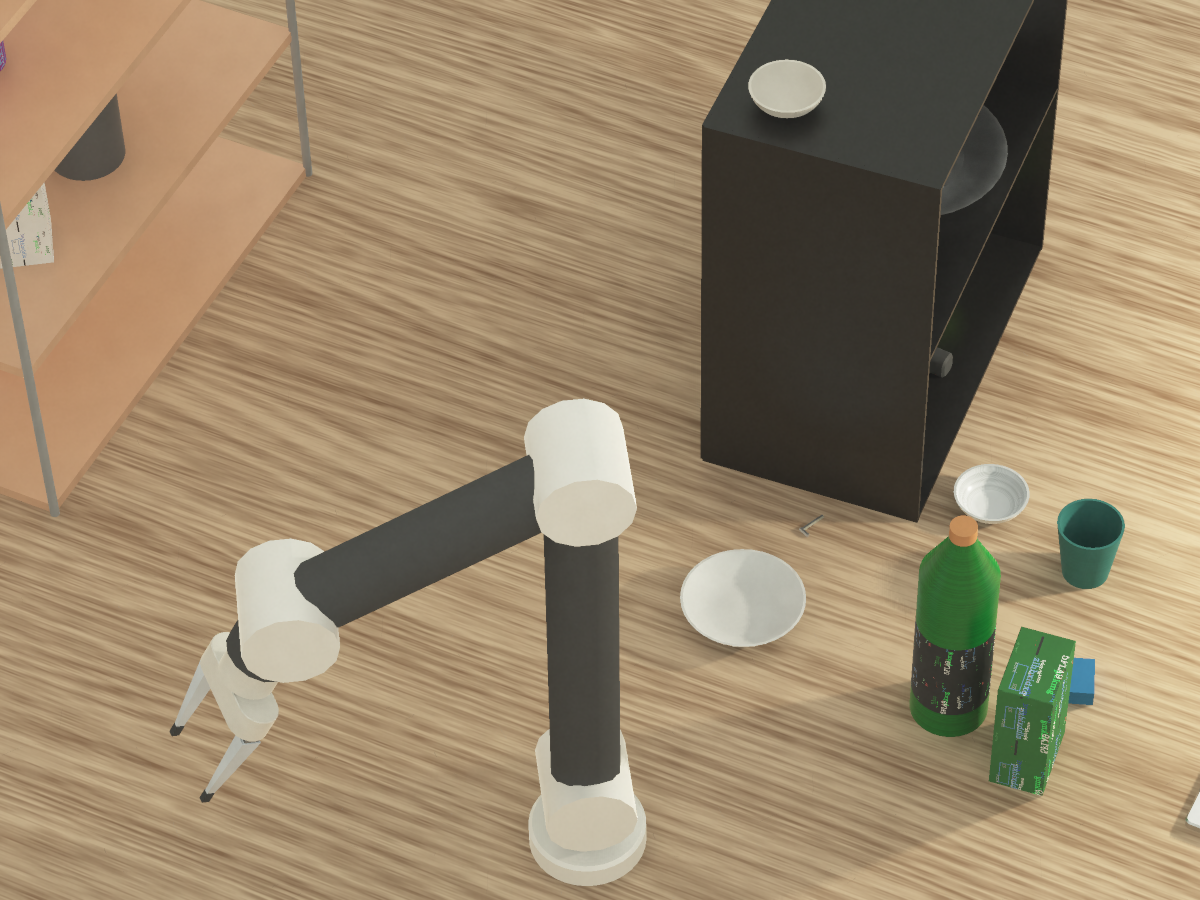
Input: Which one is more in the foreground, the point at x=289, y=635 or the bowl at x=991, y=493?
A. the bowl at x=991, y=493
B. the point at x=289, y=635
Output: B. the point at x=289, y=635
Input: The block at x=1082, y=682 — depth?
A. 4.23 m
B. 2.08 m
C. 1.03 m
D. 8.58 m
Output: A. 4.23 m
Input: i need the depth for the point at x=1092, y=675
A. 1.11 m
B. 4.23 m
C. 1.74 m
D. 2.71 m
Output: B. 4.23 m
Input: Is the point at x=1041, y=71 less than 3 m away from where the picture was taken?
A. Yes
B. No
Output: B. No
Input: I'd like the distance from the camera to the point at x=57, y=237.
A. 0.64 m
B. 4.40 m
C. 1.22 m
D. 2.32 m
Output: B. 4.40 m
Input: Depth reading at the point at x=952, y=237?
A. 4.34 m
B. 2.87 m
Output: A. 4.34 m
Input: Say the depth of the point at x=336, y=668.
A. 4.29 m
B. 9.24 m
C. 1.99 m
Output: A. 4.29 m
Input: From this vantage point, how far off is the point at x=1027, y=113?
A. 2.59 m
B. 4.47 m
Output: B. 4.47 m
